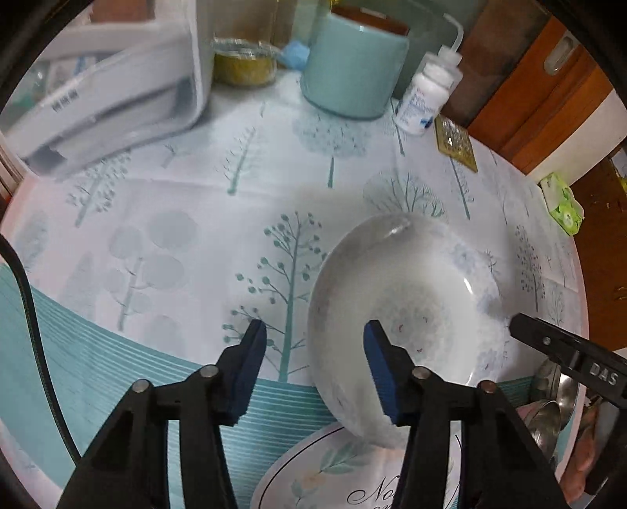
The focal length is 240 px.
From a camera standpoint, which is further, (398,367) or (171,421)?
(171,421)

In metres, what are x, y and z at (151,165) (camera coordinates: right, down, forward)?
(-0.154, -0.096, 0.180)

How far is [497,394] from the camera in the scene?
0.187 ft

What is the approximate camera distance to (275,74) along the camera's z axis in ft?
0.856

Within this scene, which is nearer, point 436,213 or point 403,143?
point 436,213

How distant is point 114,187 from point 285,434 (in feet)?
0.843

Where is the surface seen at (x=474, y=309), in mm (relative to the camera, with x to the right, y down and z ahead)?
(153, 41, 186)

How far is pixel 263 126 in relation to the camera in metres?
0.217

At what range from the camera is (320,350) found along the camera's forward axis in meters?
0.144

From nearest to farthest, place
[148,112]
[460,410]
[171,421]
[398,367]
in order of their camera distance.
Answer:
[460,410]
[398,367]
[171,421]
[148,112]

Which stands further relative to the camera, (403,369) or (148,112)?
(148,112)

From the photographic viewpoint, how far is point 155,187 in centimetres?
17.3

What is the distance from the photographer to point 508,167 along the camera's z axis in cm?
31.3

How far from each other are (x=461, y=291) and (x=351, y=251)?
120mm

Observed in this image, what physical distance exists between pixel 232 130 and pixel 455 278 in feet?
0.854

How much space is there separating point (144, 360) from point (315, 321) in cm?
12.4

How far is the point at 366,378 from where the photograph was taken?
0.154m

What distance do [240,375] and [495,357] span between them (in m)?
0.205

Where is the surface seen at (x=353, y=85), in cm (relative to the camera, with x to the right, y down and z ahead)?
(4.4, -19.2, 20.2)

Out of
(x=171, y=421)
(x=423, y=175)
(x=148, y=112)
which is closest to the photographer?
(x=171, y=421)

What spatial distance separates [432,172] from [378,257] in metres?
0.149

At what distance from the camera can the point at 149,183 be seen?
6.83 inches

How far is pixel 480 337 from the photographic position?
17.7 cm
